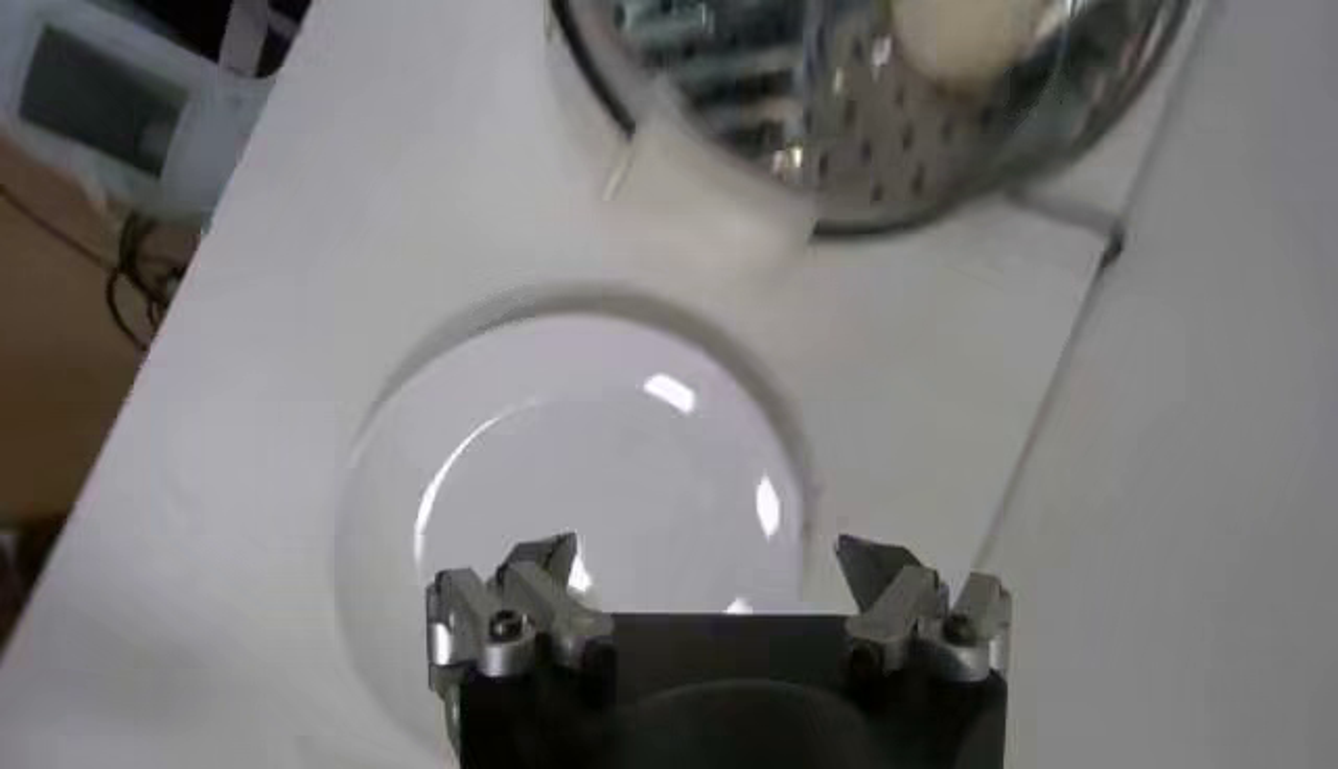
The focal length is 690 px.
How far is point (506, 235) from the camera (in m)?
0.456
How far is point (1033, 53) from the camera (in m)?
0.342
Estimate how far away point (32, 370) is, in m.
1.029
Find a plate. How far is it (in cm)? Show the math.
Position in the image: (575, 481)
Edge pixels: (337, 548), (773, 433)
Span in the image = sqrt((773 - 337)^2 + (548 - 433)^2) = 451 px
True span ≈ 29.2 cm
Depth = focal length * true span / span in the image = 690 * 29.2 / 451 = 44.7 cm
